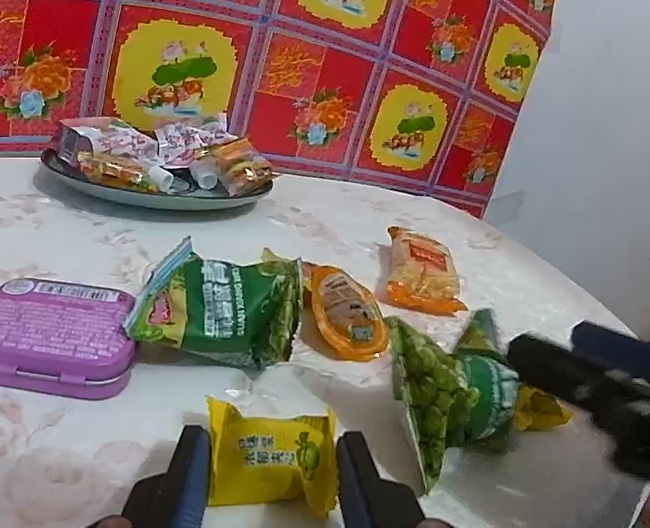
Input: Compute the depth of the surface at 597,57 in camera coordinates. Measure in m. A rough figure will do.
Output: About 0.67 metres.
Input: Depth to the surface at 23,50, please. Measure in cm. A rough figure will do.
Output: About 30 centimetres.
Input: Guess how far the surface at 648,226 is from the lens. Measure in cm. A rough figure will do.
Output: About 118 centimetres.
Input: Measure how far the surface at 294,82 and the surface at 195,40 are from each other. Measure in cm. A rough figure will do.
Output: About 11 centimetres.
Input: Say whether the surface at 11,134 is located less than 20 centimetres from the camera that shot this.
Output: No.
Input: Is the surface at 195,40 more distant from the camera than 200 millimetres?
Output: Yes.
